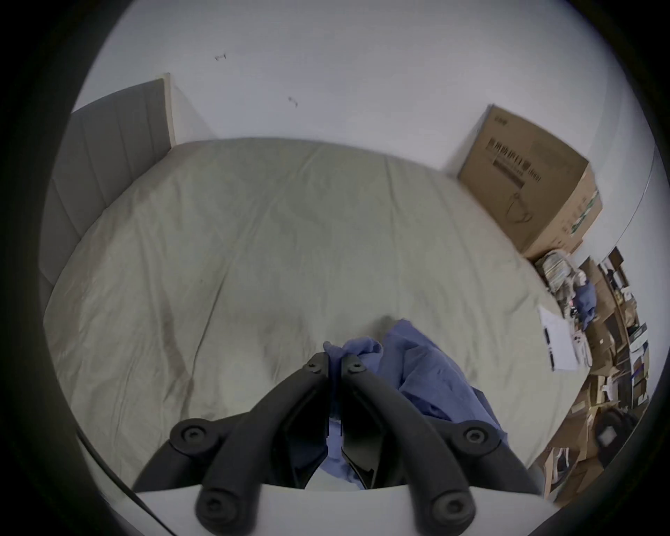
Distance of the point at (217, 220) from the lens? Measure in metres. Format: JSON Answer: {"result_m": 0.339}
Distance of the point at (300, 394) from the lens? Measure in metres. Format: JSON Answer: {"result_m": 0.067}
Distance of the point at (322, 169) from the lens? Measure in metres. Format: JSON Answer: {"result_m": 0.553}
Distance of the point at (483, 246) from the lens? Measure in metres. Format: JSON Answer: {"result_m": 0.489}
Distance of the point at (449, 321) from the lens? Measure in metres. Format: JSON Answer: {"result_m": 0.300}
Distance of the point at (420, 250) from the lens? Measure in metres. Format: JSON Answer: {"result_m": 0.400}
